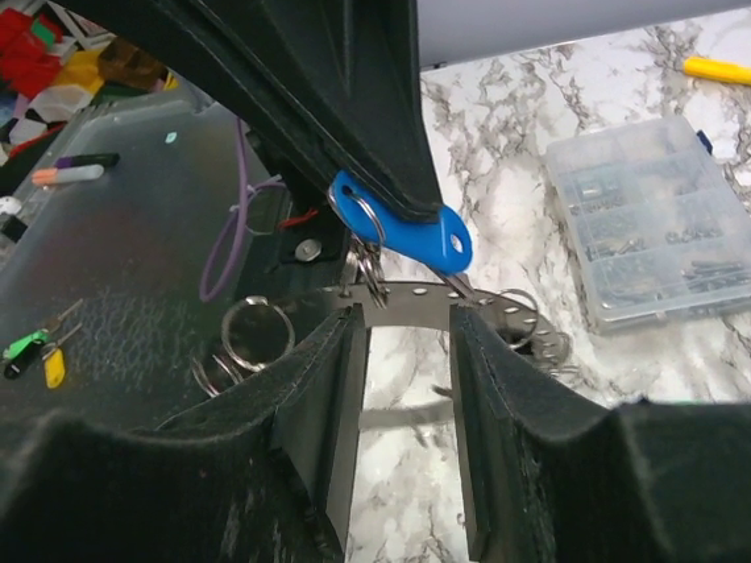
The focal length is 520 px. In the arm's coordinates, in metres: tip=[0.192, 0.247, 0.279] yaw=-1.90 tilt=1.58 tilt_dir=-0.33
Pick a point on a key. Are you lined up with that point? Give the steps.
Key: pixel (402, 231)
Where the gripper would land, going straight down: (503, 530)
Error right in the picture ≈ 0.006 m (measured in the arm's xy plane; from this camera angle, the point appears left of the landing spot)
Error up in the picture ≈ 0.008 m
Picture right, in the arm's axes = (cos(yaw), sin(yaw)) = (cos(-1.90), sin(-1.90)) = (-0.323, -0.946)
Picture up, in the arm's axes = (-sin(yaw), cos(yaw)) = (0.946, -0.323)
Move = error right × picture right + error up × picture up = 0.006 × (-0.323, -0.946) + 0.008 × (0.946, -0.323) = (0.006, -0.008) m
Target = tip + move = (0.192, 0.247) + (0.006, -0.008) = (0.198, 0.239) m
Distance to move = √(0.006² + (-0.008)²) = 0.010 m
Lined up (within 0.02 m)? 0.010 < 0.02, so yes
